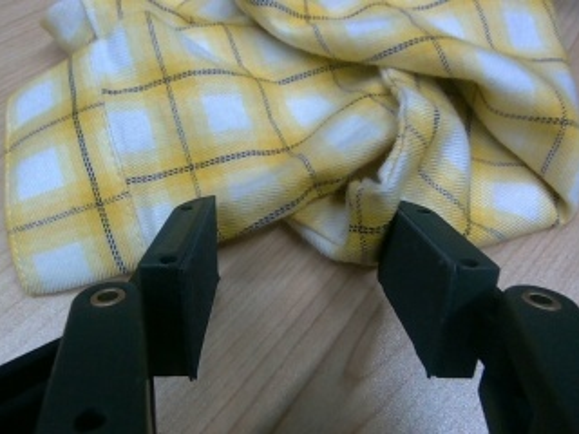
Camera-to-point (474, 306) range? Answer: 2.8 inches.
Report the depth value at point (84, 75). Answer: 4.6 inches.
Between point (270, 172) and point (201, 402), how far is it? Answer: 2.5 inches.
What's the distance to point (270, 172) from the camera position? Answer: 4.4 inches.
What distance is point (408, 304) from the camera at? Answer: 3.3 inches.
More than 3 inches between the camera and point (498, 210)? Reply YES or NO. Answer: YES.
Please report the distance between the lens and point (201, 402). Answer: 3.7 inches.
